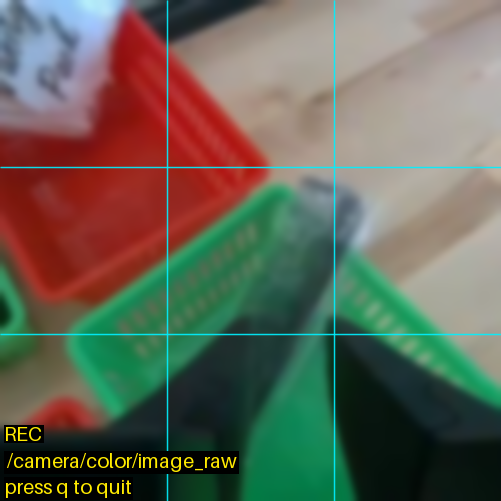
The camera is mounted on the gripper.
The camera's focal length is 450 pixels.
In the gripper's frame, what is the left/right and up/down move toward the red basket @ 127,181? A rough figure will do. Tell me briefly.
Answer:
Just 0.09 metres to the left and 0.01 metres up.
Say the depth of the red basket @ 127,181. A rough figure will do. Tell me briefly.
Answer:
About 0.27 metres from the camera.
